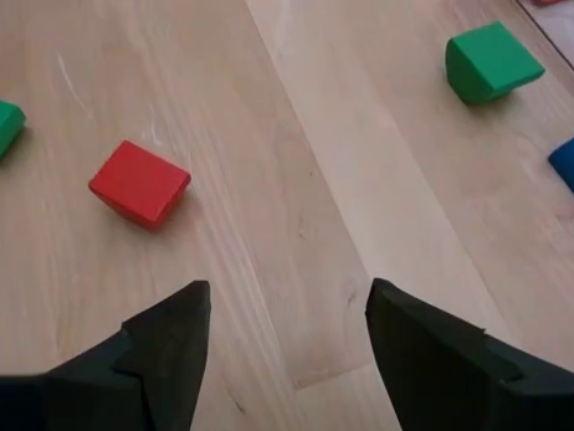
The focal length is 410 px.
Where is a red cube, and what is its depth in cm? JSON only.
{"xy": [138, 184], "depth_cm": 18.4}
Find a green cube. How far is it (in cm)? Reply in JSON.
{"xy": [492, 66], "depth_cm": 19.9}
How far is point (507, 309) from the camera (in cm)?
17.2
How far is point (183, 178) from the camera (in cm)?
18.5
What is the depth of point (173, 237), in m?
0.20
